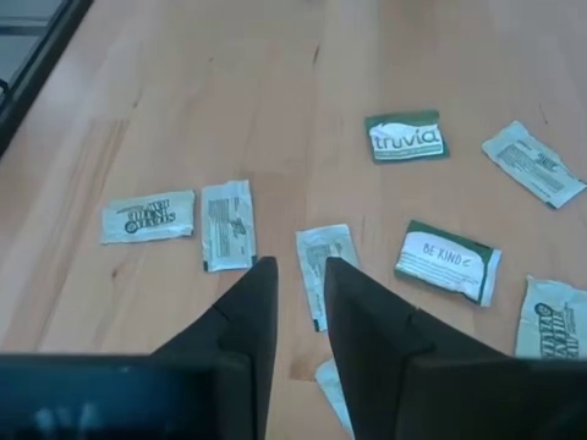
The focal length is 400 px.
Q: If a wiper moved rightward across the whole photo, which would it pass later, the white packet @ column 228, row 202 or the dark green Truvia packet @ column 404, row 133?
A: the dark green Truvia packet
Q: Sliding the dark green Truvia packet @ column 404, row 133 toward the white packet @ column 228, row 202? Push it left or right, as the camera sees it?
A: left
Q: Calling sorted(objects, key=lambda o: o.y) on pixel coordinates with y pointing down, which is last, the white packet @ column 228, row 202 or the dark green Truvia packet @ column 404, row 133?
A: the white packet
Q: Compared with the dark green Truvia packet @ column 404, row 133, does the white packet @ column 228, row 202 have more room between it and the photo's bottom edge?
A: no
